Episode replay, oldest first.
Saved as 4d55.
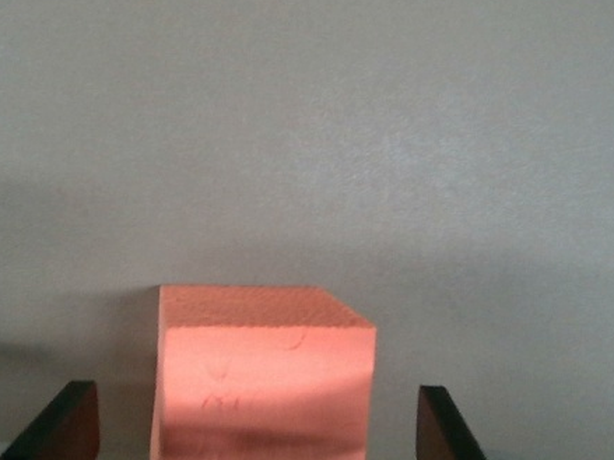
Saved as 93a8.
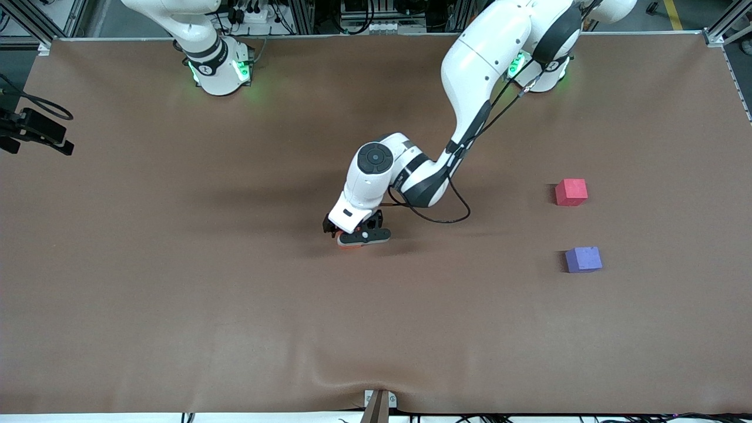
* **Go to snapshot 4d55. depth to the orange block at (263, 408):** 14.3 cm
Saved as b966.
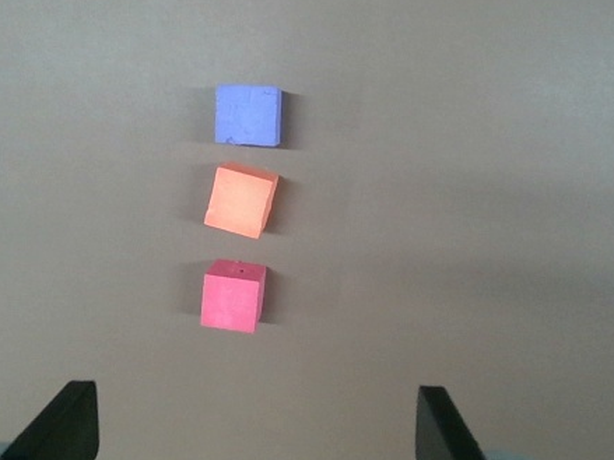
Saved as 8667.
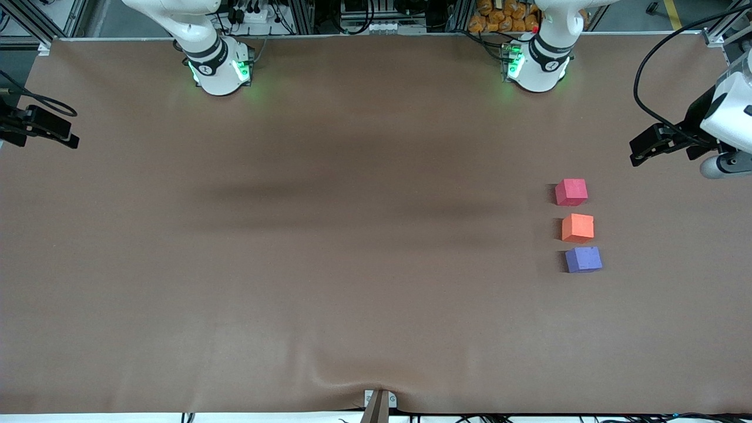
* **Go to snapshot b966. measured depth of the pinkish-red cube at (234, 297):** 58.1 cm
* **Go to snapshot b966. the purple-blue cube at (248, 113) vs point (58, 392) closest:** The purple-blue cube at (248, 113)
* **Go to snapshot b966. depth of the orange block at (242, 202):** 56.2 cm
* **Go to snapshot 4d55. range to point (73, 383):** 14.4 cm
